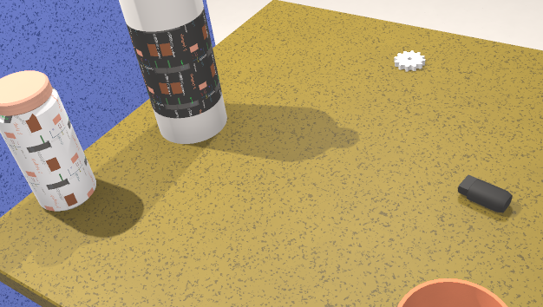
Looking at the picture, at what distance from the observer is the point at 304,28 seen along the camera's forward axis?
2.968 ft

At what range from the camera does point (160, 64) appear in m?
0.643

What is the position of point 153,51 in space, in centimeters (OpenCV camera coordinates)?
(-12.8, -11.1, 63.3)

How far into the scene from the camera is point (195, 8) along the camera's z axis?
0.625 meters

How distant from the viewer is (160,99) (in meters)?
0.679

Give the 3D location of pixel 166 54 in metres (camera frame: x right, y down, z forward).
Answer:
(-0.115, -0.108, 0.634)

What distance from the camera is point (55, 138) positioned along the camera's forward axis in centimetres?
59.1

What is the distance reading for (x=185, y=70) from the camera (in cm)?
65.1

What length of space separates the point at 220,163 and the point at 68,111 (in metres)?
0.347

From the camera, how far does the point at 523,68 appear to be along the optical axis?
2.479 feet

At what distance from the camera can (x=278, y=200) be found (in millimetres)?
622

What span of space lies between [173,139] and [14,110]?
0.203m

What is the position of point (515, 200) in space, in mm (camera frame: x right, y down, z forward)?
(250, 48, 581)

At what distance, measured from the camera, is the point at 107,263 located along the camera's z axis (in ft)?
1.914

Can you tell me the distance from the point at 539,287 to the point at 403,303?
176 millimetres
